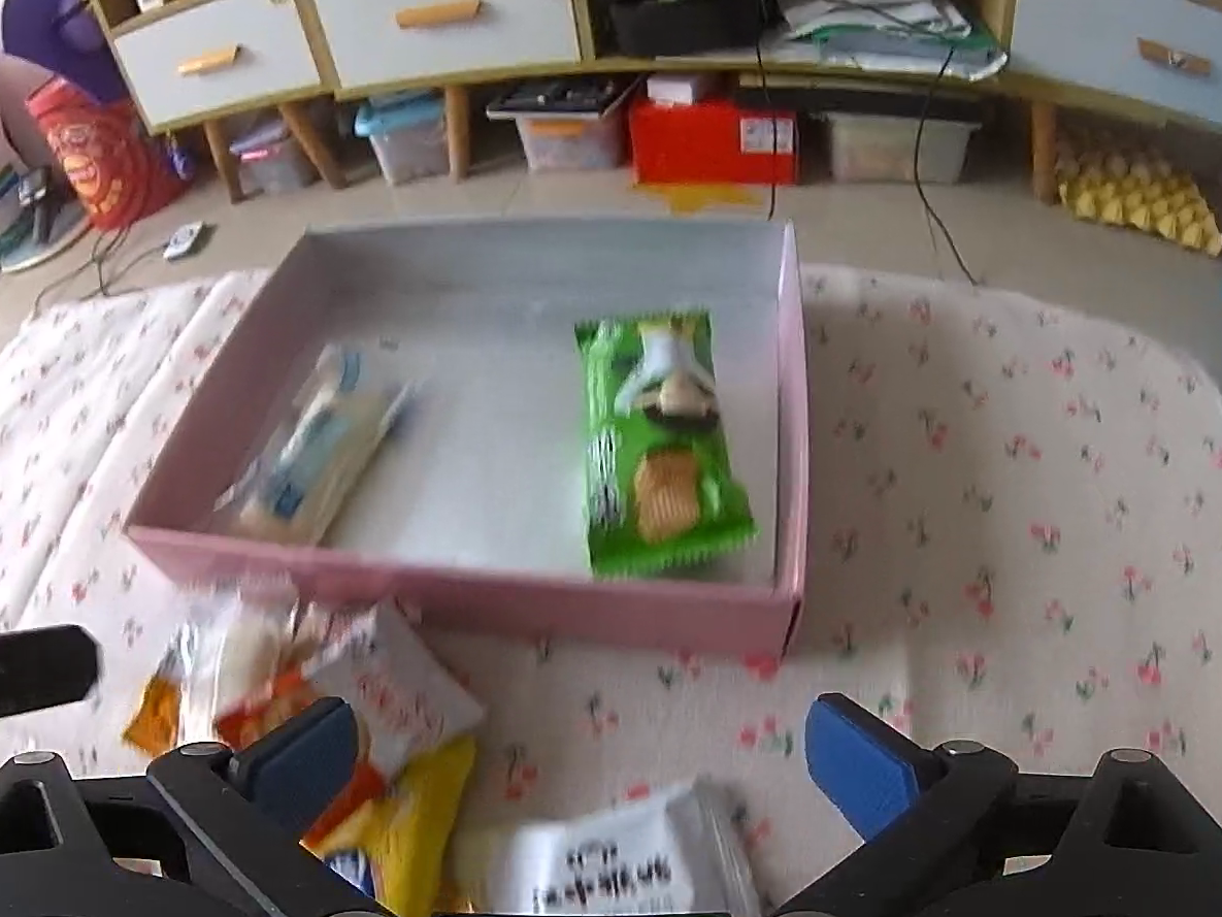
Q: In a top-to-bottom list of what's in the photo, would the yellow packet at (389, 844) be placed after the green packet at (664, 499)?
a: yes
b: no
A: a
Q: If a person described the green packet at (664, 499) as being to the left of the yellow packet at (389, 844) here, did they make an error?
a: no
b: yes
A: b
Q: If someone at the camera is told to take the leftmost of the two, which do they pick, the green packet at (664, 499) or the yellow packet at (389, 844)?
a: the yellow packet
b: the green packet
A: a
